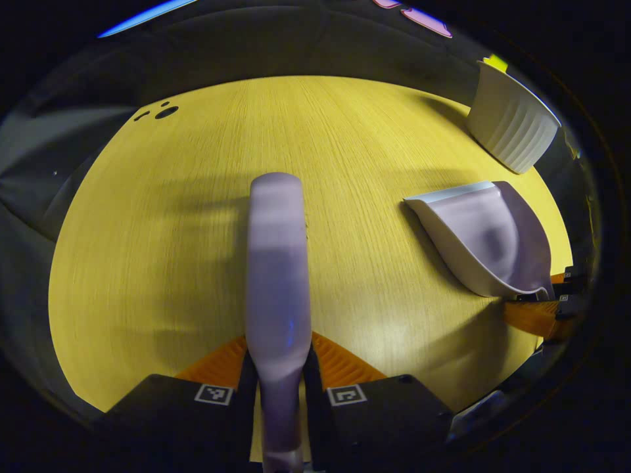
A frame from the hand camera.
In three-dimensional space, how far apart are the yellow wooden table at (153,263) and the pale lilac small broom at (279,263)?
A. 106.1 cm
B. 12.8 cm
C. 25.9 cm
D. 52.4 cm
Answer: B
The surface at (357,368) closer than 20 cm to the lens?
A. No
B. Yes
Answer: B
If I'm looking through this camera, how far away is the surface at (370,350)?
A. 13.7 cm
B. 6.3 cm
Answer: A
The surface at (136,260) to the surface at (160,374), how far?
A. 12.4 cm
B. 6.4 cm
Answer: A
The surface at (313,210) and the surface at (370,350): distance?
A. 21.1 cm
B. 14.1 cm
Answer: B
